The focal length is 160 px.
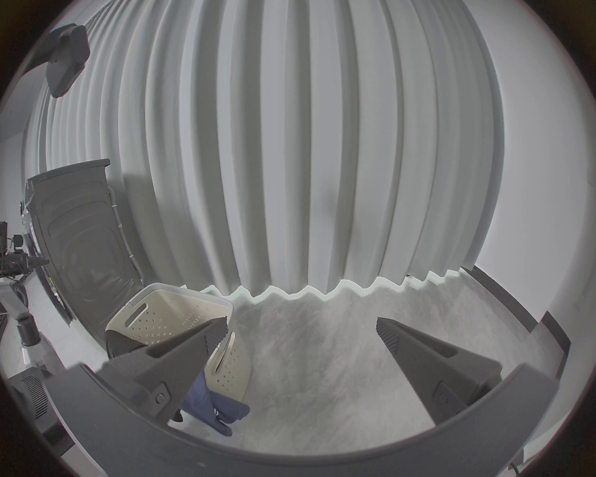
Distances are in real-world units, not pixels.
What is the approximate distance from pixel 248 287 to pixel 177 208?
1.788ft

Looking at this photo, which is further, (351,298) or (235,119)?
(351,298)

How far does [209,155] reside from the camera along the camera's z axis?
57.4cm

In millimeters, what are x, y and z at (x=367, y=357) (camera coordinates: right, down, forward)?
(276, 477, 531)

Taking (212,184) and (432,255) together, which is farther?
(432,255)

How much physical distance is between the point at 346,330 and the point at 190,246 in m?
0.88

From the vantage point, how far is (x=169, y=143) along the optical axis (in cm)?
54.1

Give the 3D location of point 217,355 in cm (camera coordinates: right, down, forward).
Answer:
(-17.1, 24.6, 27.3)

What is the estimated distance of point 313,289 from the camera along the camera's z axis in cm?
91.7

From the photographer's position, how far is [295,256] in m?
0.77

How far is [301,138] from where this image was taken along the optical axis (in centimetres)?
57.4

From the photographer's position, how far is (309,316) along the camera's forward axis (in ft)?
2.47

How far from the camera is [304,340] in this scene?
2.060ft

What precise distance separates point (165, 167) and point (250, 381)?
95.0 cm

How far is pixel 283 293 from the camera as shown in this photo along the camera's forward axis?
35.71 inches

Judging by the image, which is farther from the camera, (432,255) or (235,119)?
(432,255)

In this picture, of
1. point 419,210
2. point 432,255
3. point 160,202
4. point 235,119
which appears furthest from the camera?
point 432,255

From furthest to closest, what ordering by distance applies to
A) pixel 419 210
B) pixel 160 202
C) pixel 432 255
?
pixel 432 255 > pixel 419 210 > pixel 160 202

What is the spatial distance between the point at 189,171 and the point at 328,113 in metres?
0.61

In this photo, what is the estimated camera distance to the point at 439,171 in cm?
61.9

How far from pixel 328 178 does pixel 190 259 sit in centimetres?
80.8

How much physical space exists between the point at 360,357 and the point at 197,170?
99.2 centimetres

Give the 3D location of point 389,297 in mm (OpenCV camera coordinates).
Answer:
(521, 340, 826)
